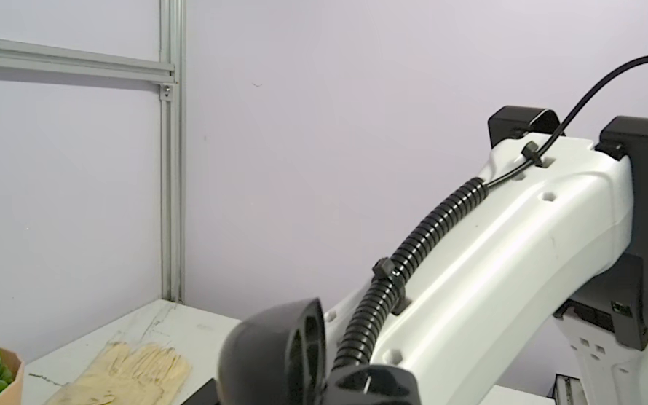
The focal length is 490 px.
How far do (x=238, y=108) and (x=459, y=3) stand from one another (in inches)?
15.98

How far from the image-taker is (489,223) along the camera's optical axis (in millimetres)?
190

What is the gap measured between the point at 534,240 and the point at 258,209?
75.7 centimetres

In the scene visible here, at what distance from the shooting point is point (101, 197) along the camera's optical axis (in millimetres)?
831

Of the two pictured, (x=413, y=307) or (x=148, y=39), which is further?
(x=148, y=39)

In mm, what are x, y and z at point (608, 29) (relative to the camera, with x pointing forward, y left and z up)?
(655, -395, 222)

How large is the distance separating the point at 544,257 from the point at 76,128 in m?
0.75

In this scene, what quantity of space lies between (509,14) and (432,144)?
8.09 inches

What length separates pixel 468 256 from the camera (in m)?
0.18

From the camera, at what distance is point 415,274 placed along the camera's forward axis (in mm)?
185

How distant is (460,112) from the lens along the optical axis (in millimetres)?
748

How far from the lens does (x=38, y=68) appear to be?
682mm

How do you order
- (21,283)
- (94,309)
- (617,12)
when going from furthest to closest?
(94,309) → (21,283) → (617,12)

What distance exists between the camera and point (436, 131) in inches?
30.23

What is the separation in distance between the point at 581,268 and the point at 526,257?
0.04m

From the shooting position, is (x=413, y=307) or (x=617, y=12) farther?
(x=617, y=12)

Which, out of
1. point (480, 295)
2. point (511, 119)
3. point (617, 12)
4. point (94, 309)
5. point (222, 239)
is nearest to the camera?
point (480, 295)

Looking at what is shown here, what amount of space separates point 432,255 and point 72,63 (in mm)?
690

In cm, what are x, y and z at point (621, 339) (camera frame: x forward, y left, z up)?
(27.5, -17.9, -7.7)

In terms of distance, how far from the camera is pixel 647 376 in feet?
0.96

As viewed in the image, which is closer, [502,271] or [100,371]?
[502,271]

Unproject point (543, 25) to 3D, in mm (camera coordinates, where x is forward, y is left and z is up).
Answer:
(686, -315, 235)

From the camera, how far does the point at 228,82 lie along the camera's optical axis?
89.4 cm
